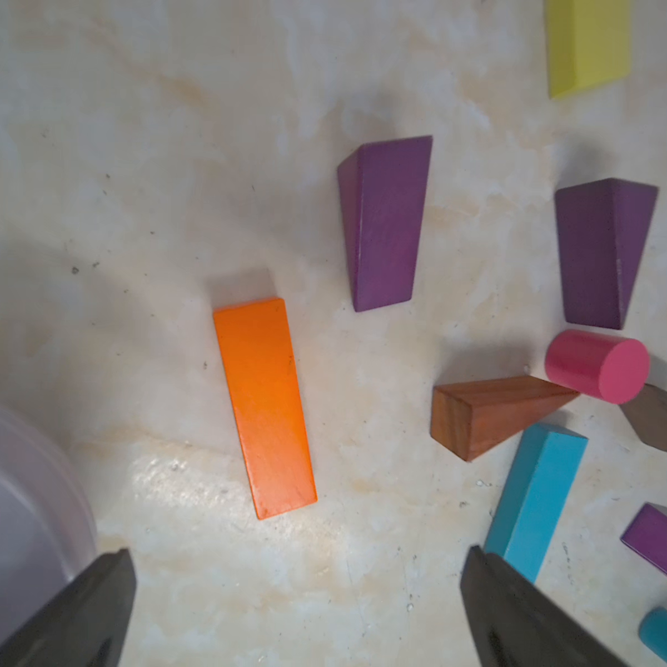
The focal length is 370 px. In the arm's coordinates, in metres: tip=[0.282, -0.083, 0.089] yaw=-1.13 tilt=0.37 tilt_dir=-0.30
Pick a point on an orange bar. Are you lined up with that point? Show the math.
Orange bar: pixel (254, 325)
Where the gripper would land: (248, 447)
Offset right in the picture ≈ 0.003 m
Offset up in the picture ≈ 0.048 m
Picture right, in the arm's axes = (cos(yaw), sin(yaw)) = (cos(-1.13), sin(-1.13)) = (0.427, -0.904)
Picture up, in the arm's axes = (-sin(yaw), cos(yaw)) = (0.904, 0.427)
Move = offset right × picture right + offset up × picture up = 0.003 × (0.427, -0.904) + 0.048 × (0.904, 0.427) = (0.045, 0.018) m
Target = tip + move = (0.282, -0.083) + (0.045, 0.018) = (0.327, -0.065) m
Distance to move = √(0.045² + 0.018²) = 0.048 m
Lined up (within 0.02 m)? 0.048 ≥ 0.02, so no
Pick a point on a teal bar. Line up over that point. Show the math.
Teal bar: pixel (550, 452)
Where the gripper would land: (248, 447)
Offset right in the picture ≈ 0.160 m
Offset up in the picture ≈ -0.020 m
Picture right, in the arm's axes = (cos(yaw), sin(yaw)) = (cos(-1.13), sin(-1.13)) = (0.427, -0.904)
Picture up, in the arm's axes = (-sin(yaw), cos(yaw)) = (0.904, 0.427)
Move = offset right × picture right + offset up × picture up = 0.160 × (0.427, -0.904) + (-0.020) × (0.904, 0.427) = (0.050, -0.153) m
Target = tip + move = (0.282, -0.083) + (0.050, -0.153) = (0.332, -0.236) m
Distance to move = √(0.050² + (-0.153)²) = 0.161 m
Lined up to begin with (within 0.02 m)? 0.161 ≥ 0.02, so no
